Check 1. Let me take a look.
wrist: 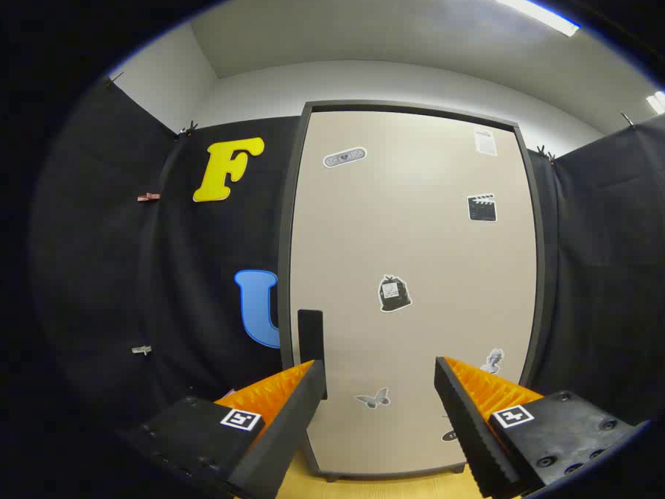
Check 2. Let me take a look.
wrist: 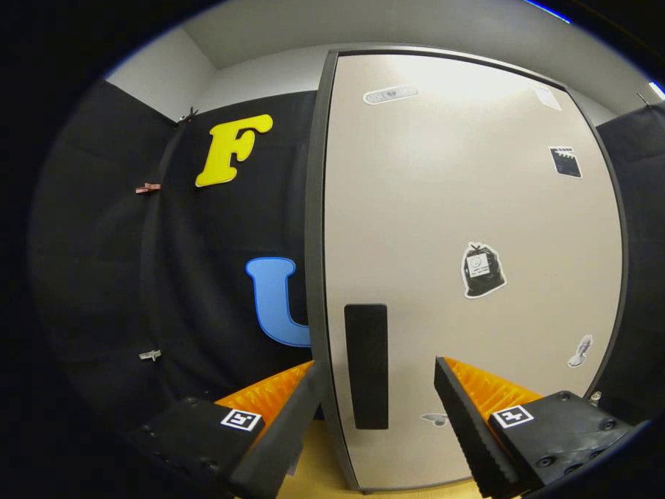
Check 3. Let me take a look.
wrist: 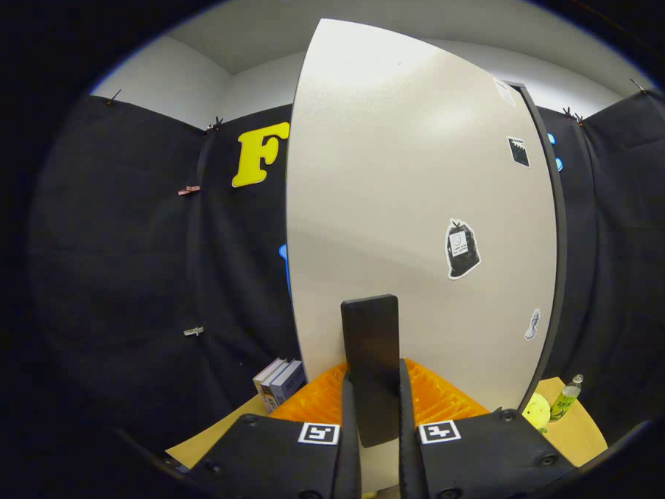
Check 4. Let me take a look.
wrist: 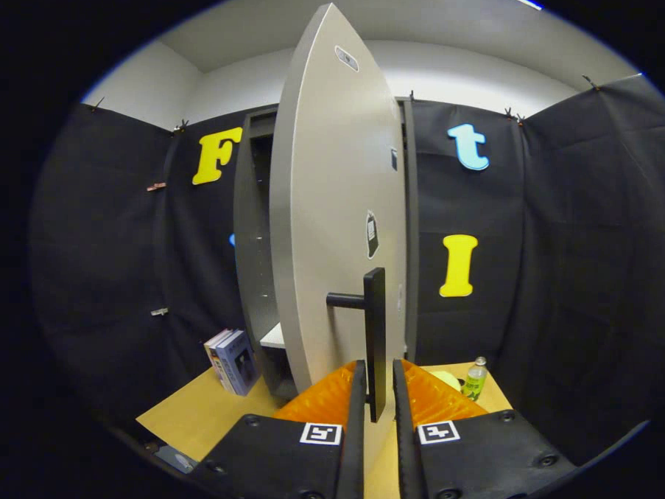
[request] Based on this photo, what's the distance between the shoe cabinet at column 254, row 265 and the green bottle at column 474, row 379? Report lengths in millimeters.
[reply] 667 millimetres
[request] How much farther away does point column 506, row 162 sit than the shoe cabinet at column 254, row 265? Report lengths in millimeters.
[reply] 265 millimetres
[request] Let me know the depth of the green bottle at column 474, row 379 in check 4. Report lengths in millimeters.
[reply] 481 millimetres
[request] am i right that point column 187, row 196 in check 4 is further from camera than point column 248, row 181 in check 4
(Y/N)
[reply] Y
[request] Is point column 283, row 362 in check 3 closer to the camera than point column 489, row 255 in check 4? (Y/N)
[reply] Y
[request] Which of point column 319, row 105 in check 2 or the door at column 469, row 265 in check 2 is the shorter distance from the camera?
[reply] The door at column 469, row 265 in check 2
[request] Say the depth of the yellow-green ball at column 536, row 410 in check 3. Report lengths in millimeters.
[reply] 288 millimetres
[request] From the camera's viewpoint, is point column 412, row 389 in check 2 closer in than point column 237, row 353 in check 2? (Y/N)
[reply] Y
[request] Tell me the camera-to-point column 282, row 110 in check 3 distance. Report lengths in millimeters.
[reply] 834 millimetres
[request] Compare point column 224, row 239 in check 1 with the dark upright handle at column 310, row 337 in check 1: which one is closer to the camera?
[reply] The dark upright handle at column 310, row 337 in check 1
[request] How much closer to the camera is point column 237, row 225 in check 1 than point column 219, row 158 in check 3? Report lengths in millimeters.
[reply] 143 millimetres
